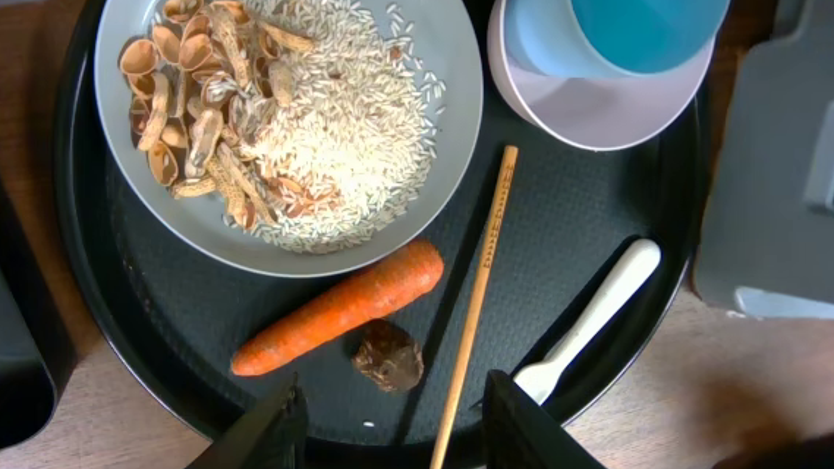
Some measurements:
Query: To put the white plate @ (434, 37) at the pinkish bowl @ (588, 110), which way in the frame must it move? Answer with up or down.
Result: down
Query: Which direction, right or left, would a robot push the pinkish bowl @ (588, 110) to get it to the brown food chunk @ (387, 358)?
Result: left
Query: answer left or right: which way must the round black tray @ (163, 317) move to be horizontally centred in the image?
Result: right
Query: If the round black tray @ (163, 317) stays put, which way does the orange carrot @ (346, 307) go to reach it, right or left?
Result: left
